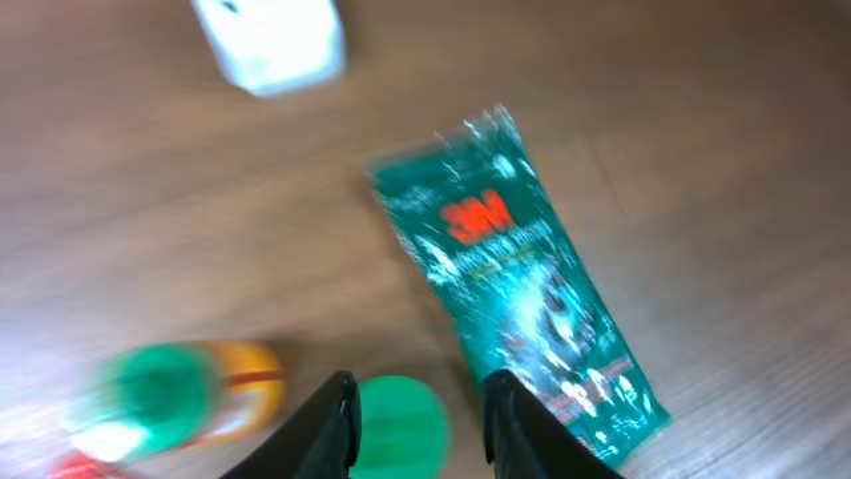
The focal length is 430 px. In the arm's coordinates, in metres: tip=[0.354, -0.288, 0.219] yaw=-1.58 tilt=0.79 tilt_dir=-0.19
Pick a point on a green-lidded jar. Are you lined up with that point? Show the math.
Green-lidded jar: at (403, 413)
Going straight down, the gripper lands at: (374, 385)
Gap right in the image ≈ 0.016 m
Gap up in the image ≈ -0.015 m
Image right, in the arm's axes = (cos(yaw), sin(yaw)) = (cos(-1.58), sin(-1.58)) = (-0.009, -1.000)
Image up, in the arm's axes = (-sin(yaw), cos(yaw)) = (1.000, -0.009)
Move = gap right · image right + gap up · image up = 0.016 · (-0.009, -1.000) + (-0.015) · (1.000, -0.009) = (-0.015, -0.016) m
Target = tip + move = (0.354, -0.288) + (-0.015, -0.016) = (0.339, -0.304) m
Length of the move = √((-0.015)² + (-0.016)²) = 0.022 m
Lined up (within 0.02 m)? 0.022 ≥ 0.02, so no
